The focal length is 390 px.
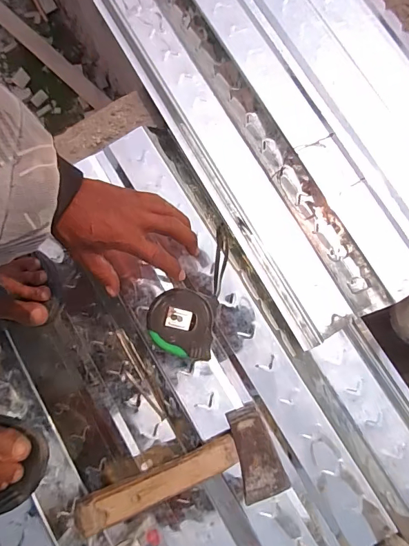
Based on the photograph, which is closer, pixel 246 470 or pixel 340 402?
pixel 246 470

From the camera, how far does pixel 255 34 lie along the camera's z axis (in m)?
0.519

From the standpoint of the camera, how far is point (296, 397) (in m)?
0.469

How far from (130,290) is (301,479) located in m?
0.296

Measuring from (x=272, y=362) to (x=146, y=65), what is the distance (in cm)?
45.2

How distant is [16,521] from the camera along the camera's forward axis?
477mm

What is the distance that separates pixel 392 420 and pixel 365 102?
414mm

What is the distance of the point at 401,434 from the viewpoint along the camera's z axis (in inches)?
19.86

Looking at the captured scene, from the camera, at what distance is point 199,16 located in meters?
0.543

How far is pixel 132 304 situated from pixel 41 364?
0.160 meters

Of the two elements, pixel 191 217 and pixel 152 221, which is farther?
pixel 191 217

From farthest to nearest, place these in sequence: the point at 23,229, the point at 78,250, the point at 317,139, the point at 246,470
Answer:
the point at 317,139 > the point at 246,470 > the point at 78,250 > the point at 23,229

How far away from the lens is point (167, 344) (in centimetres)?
44.6

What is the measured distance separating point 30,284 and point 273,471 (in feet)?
1.251

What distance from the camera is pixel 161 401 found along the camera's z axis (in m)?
0.521

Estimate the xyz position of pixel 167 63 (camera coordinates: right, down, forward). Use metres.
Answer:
(-0.055, -0.311, 0.565)

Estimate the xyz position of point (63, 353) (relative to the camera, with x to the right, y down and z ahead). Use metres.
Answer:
(-0.189, 0.105, 0.538)

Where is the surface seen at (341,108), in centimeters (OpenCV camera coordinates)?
(18.3, -22.0, 50.7)

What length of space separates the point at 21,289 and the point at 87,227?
0.193m

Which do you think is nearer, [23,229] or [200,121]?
[23,229]

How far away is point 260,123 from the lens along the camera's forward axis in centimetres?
52.4

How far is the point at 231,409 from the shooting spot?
47.8 centimetres

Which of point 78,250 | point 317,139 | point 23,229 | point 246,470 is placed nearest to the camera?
point 23,229
